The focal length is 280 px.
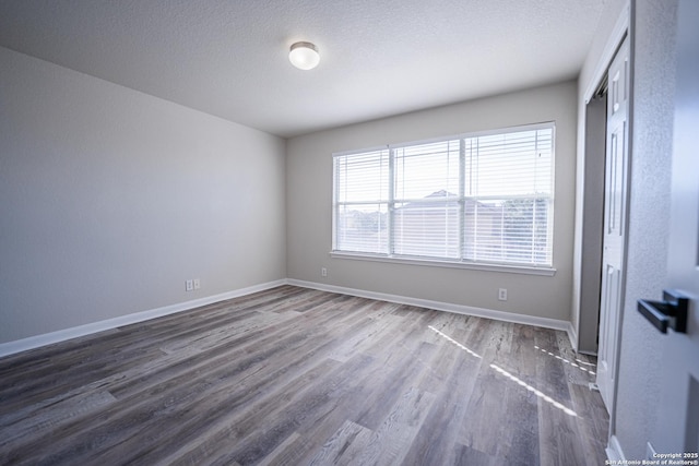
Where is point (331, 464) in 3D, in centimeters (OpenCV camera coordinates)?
(-9, 110, 131)

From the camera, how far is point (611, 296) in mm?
1732

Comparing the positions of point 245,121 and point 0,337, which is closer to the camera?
point 0,337

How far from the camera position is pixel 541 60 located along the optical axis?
251cm

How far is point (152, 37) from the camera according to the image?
7.27 ft

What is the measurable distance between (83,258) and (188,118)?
2004 mm

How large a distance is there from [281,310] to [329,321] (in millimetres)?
756

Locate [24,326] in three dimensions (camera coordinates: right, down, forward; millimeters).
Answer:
(-2892, 836, 2465)

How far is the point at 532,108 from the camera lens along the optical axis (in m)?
3.02

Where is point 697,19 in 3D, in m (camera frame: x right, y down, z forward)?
(0.73, -0.45, 0.58)

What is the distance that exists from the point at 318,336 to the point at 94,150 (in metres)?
2.98

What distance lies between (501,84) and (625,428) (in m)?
3.03

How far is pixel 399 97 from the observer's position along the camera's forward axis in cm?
330

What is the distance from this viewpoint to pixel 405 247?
3.94m

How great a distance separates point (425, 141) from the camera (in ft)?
12.0

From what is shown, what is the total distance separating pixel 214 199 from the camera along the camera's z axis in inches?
155

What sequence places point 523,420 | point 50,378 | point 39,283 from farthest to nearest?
point 39,283 > point 50,378 > point 523,420

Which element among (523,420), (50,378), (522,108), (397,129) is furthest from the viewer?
(397,129)

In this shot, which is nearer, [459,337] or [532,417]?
[532,417]

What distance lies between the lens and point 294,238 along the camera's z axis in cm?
499

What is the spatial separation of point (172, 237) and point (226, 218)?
79 centimetres

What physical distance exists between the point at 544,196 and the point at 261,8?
10.3ft

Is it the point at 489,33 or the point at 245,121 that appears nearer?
the point at 489,33
